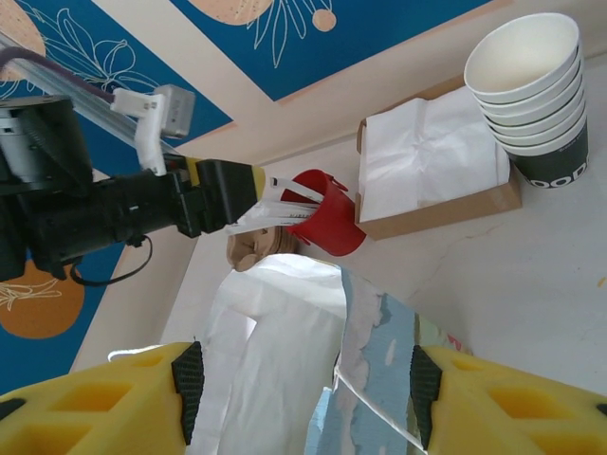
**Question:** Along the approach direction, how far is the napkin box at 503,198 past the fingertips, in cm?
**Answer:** Around 34.1 centimeters forward.

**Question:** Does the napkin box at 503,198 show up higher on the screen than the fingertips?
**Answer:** Yes.

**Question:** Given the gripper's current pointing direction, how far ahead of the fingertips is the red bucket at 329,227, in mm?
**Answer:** Roughly 414 millimeters.

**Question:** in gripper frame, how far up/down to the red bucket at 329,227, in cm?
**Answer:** Go 17.2 centimeters down.

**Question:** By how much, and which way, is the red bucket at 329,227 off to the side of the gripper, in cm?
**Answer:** Probably 3.5 centimeters right.

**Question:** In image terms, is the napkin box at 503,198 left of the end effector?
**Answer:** no

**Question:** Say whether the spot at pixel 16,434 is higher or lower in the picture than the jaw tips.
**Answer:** In the picture, the spot at pixel 16,434 appears lower than the jaw tips.

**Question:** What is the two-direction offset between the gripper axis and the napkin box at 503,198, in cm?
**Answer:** Go 23.4 centimeters right and 9.4 centimeters down.

